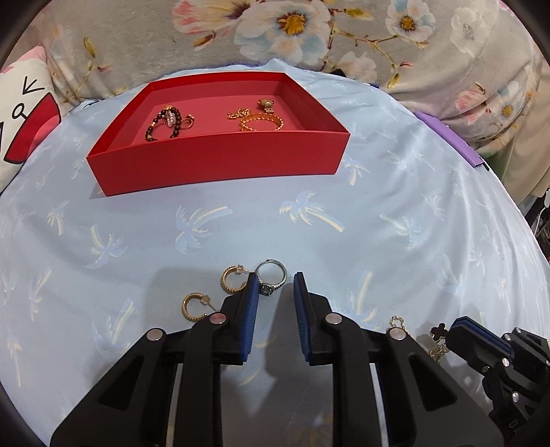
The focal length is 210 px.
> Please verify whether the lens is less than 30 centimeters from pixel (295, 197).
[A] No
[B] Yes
[B] Yes
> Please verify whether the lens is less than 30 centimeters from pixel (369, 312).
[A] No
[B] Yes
[B] Yes
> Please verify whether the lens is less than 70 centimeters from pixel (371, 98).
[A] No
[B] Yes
[B] Yes
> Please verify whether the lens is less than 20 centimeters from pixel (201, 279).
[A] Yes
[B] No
[A] Yes
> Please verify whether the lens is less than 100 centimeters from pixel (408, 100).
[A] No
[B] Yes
[B] Yes
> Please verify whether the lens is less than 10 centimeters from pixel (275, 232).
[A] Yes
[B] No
[B] No
